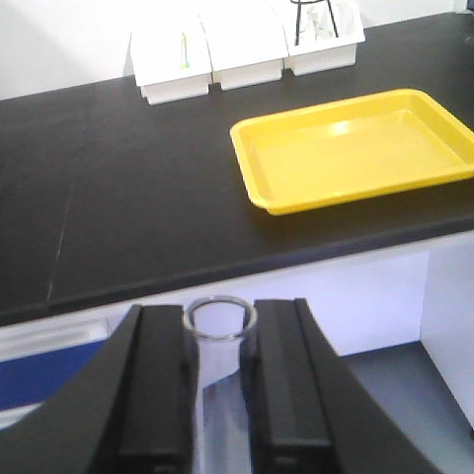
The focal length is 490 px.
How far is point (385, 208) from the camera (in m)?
0.62
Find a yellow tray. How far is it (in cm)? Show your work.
Position in the image: (388, 142)
Edge pixels: (241, 170), (466, 127)
Size in the image = √((466 − 241)² + (170 − 127)²) = 229 px
True size ≈ 32.2 cm
Distance from the camera = focal length × true size / size in the image = 490 × 32.2 / 229 = 68.9 cm
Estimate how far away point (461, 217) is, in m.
0.59
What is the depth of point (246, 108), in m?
0.94
